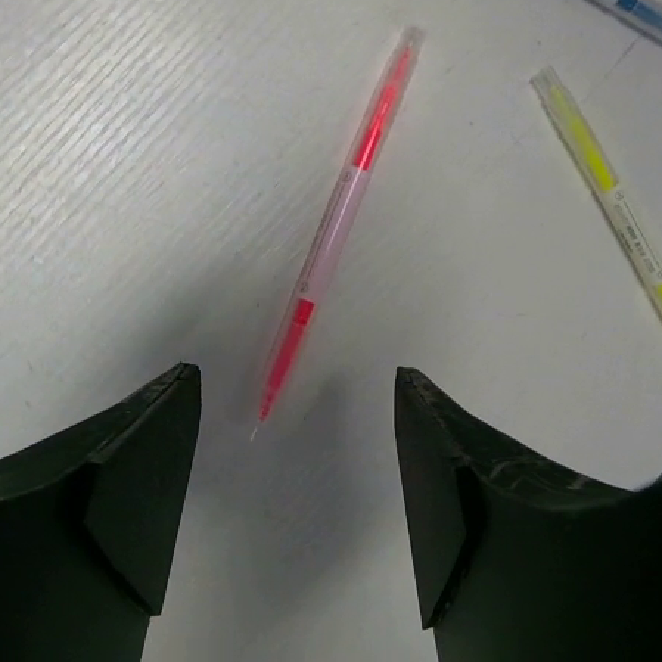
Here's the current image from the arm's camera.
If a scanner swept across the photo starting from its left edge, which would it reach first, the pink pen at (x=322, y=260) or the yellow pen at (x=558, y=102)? The pink pen.
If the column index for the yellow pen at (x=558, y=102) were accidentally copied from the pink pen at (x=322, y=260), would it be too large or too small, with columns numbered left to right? Too small.
